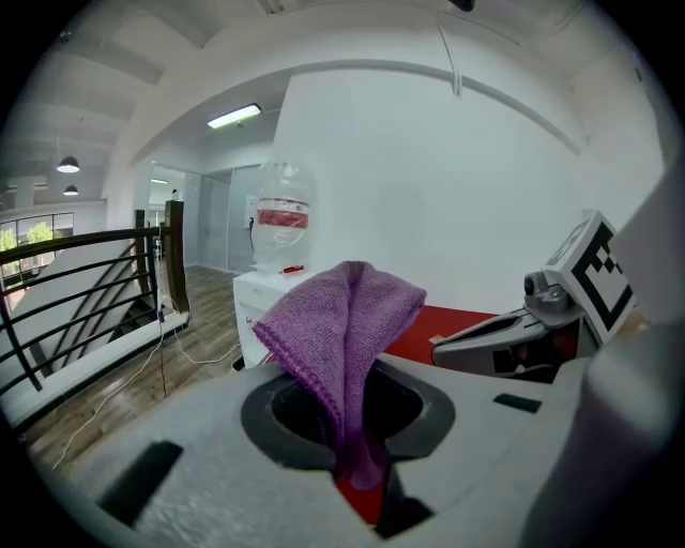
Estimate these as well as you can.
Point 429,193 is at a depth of 27.2 inches.
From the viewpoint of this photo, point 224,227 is 133.7 inches away.
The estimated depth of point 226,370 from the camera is 39.0 inches.
